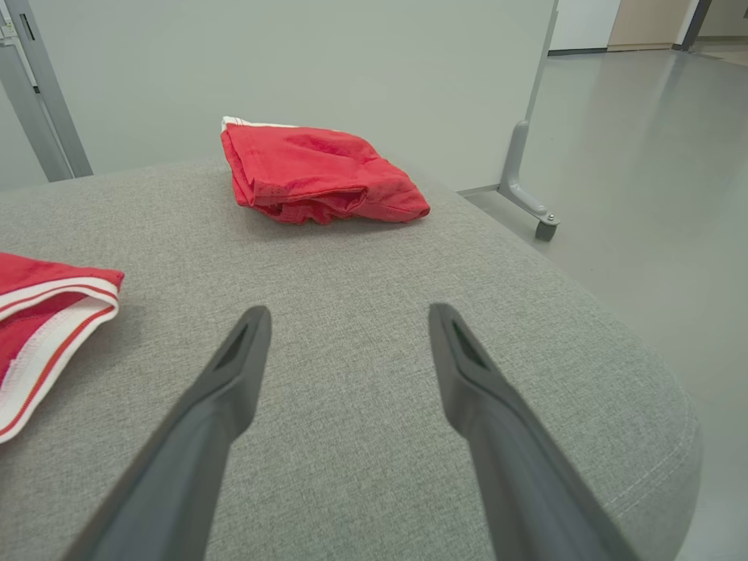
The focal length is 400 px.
Looking at this picture, how long is the garment at <312, 172> in millimeters? 153
How far back from the lens is the garment at <312, 172> in millimeters? 303
